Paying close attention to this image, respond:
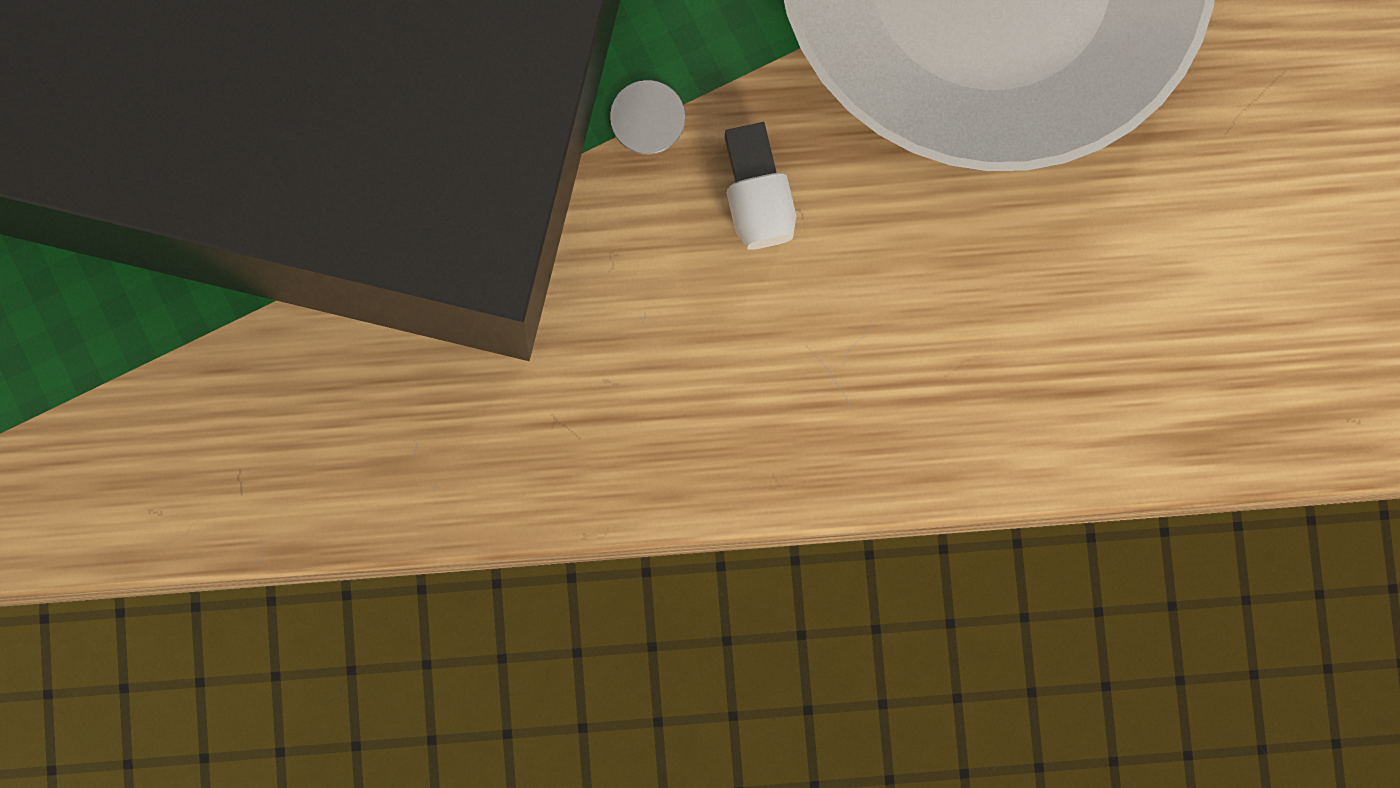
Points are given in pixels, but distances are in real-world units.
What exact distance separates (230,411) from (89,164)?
10.2cm

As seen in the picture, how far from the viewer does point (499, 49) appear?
0.913 metres

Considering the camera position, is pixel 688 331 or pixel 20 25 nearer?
pixel 20 25

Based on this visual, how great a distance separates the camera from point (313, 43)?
911mm

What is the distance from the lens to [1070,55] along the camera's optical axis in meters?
0.989

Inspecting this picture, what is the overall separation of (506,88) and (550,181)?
3.2cm

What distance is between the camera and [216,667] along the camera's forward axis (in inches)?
65.16

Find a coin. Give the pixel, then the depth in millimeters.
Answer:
(647, 117), 983 millimeters

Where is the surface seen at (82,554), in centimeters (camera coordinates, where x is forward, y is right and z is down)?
(95.8, -19.5, 5.1)

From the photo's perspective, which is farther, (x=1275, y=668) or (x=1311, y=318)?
(x=1275, y=668)

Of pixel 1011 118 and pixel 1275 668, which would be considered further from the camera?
pixel 1275 668

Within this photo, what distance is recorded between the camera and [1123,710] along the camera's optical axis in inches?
65.64

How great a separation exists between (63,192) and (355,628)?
0.782 meters

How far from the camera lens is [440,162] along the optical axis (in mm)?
907

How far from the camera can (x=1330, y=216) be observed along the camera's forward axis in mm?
988

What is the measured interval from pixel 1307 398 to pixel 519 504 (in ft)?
0.841

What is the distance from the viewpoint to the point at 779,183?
96.5cm

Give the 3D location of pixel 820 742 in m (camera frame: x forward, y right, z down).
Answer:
(1.659, 0.066, 0.191)
